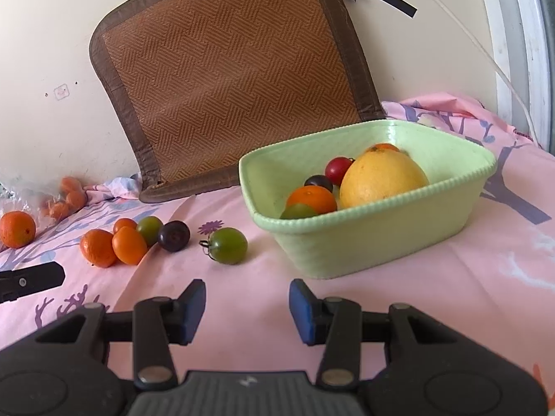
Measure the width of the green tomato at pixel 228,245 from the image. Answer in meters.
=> 0.030 m
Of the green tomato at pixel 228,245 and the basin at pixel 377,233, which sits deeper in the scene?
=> The green tomato
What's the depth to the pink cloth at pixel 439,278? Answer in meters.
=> 0.155 m
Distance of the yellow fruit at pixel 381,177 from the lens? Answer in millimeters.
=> 174 mm
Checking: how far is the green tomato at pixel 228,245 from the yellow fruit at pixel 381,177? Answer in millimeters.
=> 116 mm
